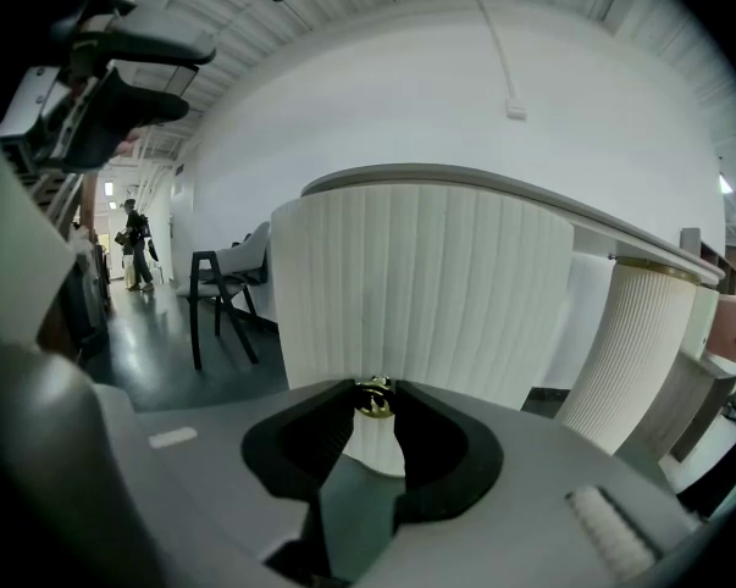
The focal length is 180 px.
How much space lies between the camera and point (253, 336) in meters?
1.194

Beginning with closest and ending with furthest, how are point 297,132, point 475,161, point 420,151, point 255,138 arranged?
point 475,161 < point 420,151 < point 297,132 < point 255,138

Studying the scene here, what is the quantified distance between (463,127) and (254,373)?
154.2 centimetres

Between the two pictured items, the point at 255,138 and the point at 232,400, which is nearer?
the point at 232,400

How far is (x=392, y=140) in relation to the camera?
2.255 ft

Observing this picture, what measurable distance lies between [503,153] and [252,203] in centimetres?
150.7

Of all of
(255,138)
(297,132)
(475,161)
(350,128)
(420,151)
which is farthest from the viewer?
(255,138)

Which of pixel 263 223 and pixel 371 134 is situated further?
pixel 263 223

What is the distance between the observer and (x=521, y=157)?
494mm

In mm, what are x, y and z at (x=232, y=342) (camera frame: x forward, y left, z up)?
(1101, 939, -336)

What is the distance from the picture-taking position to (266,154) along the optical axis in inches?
39.02

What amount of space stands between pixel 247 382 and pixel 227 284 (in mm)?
511

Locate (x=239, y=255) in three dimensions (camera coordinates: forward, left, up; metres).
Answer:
(0.793, 0.629, 0.185)

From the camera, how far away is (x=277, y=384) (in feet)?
2.653

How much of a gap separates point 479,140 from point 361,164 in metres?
0.535

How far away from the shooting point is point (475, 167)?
587mm

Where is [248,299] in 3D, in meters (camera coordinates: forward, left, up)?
(1.201, 0.861, -0.042)

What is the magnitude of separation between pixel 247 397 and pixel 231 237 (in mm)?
1248

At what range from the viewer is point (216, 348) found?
101.8cm

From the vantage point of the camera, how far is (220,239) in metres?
1.382

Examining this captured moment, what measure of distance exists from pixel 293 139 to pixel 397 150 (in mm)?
695

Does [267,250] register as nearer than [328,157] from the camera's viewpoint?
No

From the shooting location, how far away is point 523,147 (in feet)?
1.567
